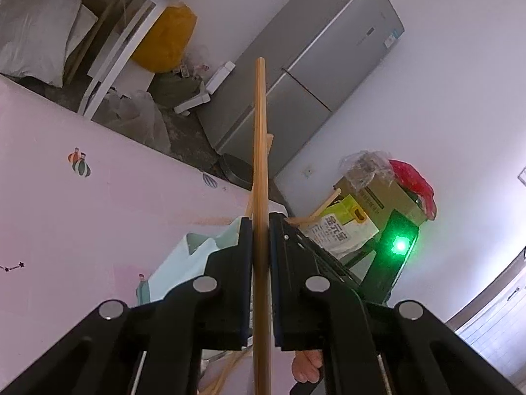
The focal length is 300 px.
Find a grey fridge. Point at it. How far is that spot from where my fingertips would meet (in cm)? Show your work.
Where the fingertips would meet: pixel (261, 231), depth ≈ 13.1 cm
Grey fridge: pixel (304, 62), depth ≈ 182.4 cm
Forward = object depth - fingertip depth = 182.4 - 13.1 = 169.3 cm
Right of the fingertips ≈ 26.9 cm
Down from the fingertips ≈ -60.5 cm
Total distance = √(forward² + right² + down²) = √(169.3² + 26.9² + (-60.5)²) = 181.8 cm
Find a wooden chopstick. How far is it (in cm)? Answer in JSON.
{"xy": [260, 155], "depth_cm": 14.6}
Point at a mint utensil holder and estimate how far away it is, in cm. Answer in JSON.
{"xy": [182, 263], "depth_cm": 25.3}
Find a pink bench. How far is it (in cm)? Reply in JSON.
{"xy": [64, 223], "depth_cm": 28.1}
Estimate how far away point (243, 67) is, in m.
2.143
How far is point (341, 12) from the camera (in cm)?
169.4
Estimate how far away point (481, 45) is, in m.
1.600
